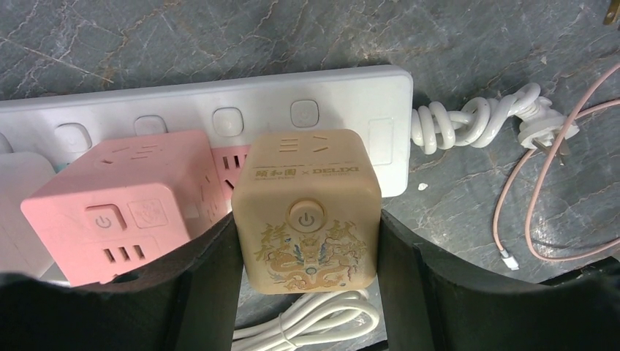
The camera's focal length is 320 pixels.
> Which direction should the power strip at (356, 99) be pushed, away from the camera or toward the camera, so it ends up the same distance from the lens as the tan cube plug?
Toward the camera
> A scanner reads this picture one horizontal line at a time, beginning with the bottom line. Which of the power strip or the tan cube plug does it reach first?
The tan cube plug
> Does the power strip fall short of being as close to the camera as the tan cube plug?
Yes
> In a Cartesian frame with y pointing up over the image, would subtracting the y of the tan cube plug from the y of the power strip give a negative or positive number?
Positive
